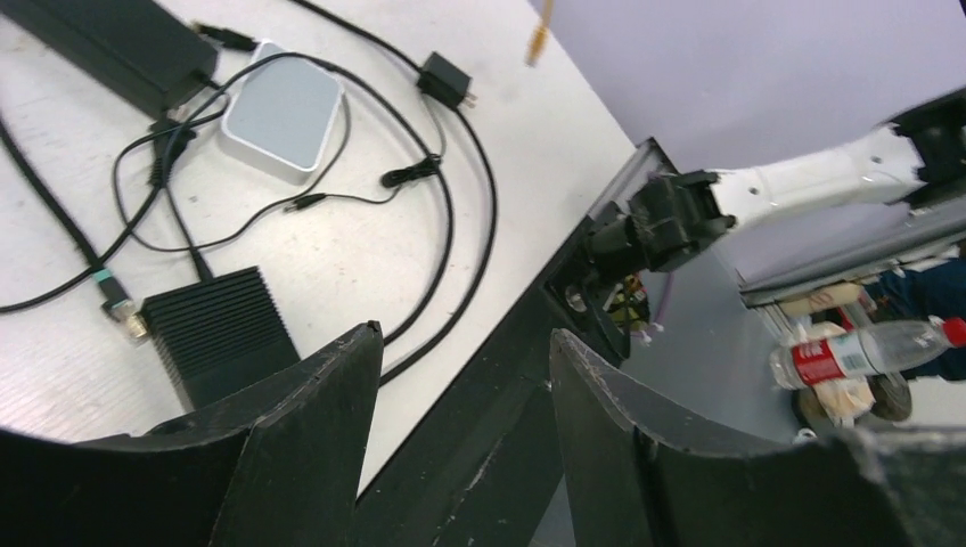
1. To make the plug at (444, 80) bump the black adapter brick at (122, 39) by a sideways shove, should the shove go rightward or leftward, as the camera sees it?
leftward
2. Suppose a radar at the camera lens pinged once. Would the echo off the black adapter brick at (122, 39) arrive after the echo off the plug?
no
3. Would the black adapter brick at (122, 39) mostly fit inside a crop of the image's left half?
yes
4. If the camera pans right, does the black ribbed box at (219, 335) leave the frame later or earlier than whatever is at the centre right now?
earlier
